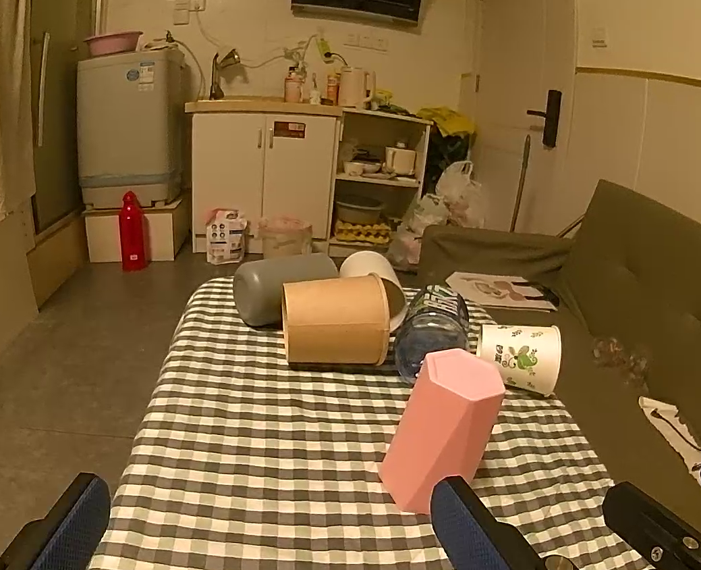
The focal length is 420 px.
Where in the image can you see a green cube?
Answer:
No green cube in view.
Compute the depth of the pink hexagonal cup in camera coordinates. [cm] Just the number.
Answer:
22.1
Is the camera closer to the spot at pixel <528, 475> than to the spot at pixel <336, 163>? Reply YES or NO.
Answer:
YES.
